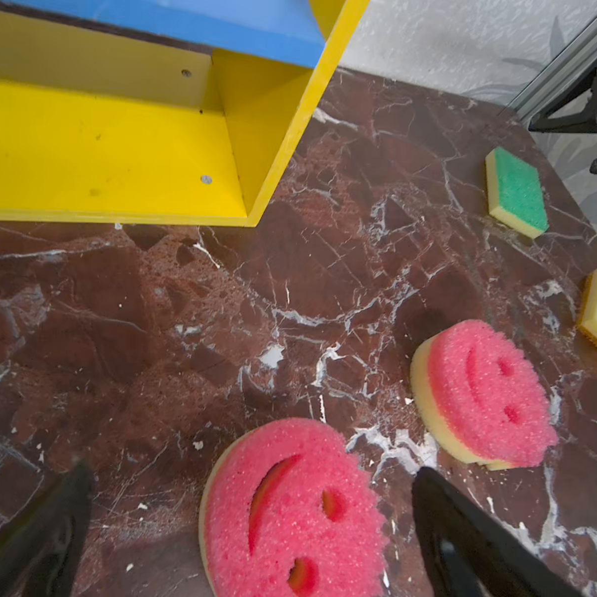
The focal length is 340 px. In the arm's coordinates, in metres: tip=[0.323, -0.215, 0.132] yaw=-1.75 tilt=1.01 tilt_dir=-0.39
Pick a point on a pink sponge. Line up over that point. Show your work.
Pink sponge: at (290, 517)
Going straight down, the gripper lands at: (180, 496)
Offset right in the image ≈ 0.052 m
Offset up in the image ≈ -0.010 m
Image right, in the arm's axes = (cos(yaw), sin(yaw)) = (cos(-1.75), sin(-1.75)) = (-0.178, -0.984)
Image up, in the arm's axes = (-sin(yaw), cos(yaw)) = (0.984, -0.178)
Move = offset right × image right + offset up × image up = 0.052 × (-0.178, -0.984) + (-0.010) × (0.984, -0.178) = (-0.019, -0.049) m
Goal = tip + move = (0.323, -0.215) + (-0.019, -0.049) = (0.304, -0.264) m
Distance to move = √((-0.019)² + (-0.049)²) = 0.053 m
Lined up before the move (within 0.02 m)? 0.053 ≥ 0.02, so no
